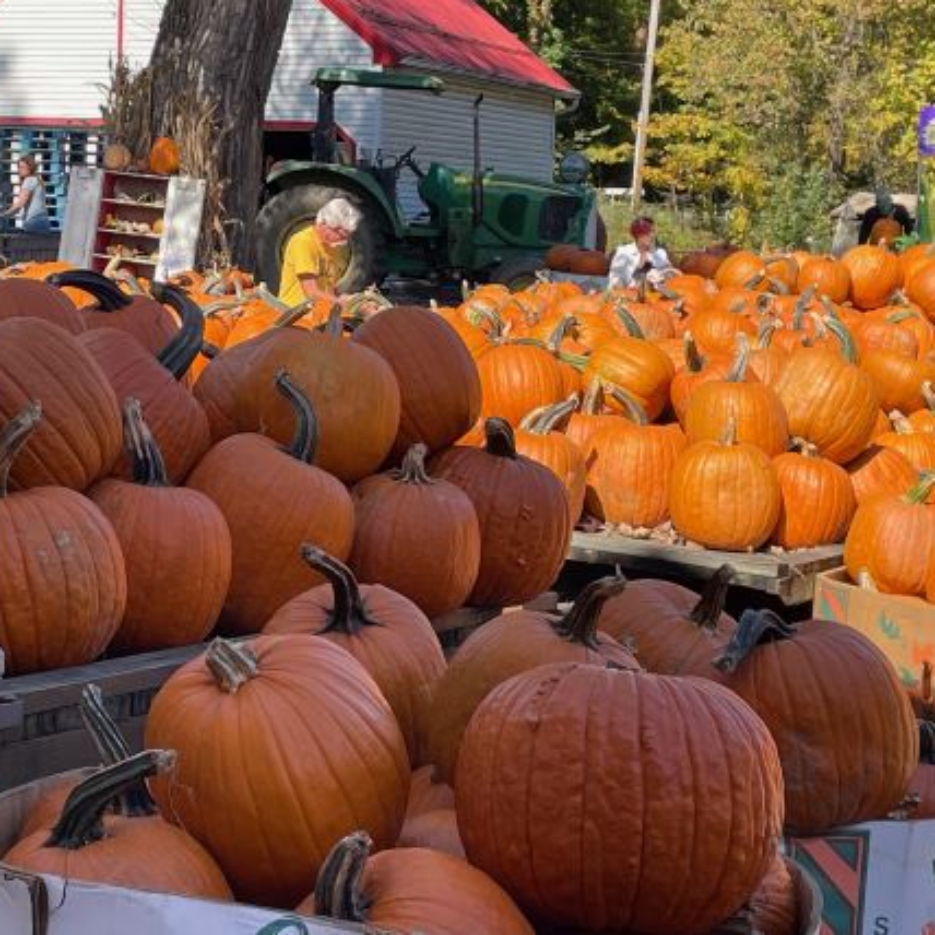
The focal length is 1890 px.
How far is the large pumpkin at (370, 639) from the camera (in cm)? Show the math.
Edges: (268, 618), (423, 753)
Physical size ≈ 32.5 cm
Size in pixels = √((423 - 268)² + (753 - 618)²) = 206 px
Distance = focal length × physical size / size in pixels = 1890 × 32.5 / 206 = 298.2 cm
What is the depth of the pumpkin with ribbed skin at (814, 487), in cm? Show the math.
Edges: (803, 438), (803, 549)
Physical size ≈ 36.3 cm
Size in pixels = 549 - 438 = 111 px
Distance = focal length × physical size / size in pixels = 1890 × 36.3 / 111 = 618.1 cm
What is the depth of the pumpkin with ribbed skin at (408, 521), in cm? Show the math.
Edges: (422, 444), (422, 611)
Physical size ≈ 34.5 cm
Size in pixels = 611 - 444 = 167 px
Distance = focal length × physical size / size in pixels = 1890 × 34.5 / 167 = 390.4 cm
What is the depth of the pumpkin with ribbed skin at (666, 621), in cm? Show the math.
Edges: (599, 621), (735, 621)
Physical size ≈ 24.4 cm
Size in pixels = 735 - 599 = 136 px
Distance = focal length × physical size / size in pixels = 1890 × 24.4 / 136 = 339.1 cm
